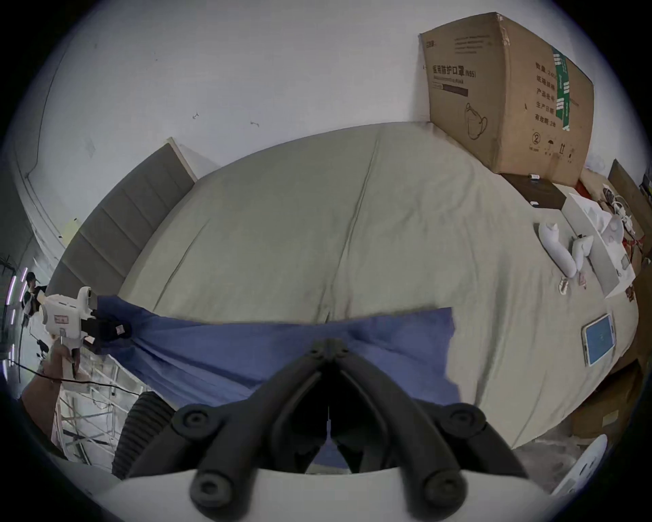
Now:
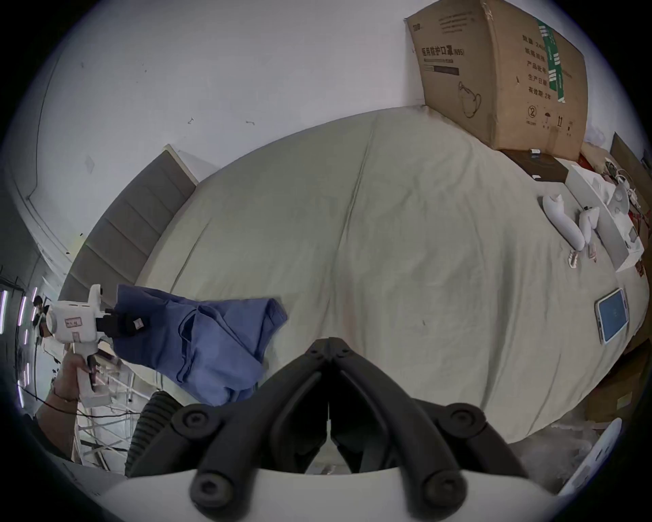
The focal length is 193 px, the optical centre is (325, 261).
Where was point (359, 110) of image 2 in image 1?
[364, 122]
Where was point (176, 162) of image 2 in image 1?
[176, 157]
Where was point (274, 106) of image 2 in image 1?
[280, 110]
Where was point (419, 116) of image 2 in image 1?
[424, 133]
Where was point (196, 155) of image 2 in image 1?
[197, 151]
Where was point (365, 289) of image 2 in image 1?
[364, 306]
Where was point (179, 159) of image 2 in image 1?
[180, 154]
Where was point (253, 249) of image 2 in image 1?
[251, 256]
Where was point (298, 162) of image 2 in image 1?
[301, 170]
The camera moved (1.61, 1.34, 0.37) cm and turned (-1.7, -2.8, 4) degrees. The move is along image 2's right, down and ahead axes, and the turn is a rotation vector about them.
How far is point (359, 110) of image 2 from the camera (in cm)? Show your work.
Match in image 1: (364, 122)
Lens distortion: too large to triangulate
Depth ≈ 78.3 cm
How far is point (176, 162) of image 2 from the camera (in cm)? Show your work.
Match in image 1: (176, 157)
Lens distortion: too large to triangulate
Depth ≈ 92.5 cm
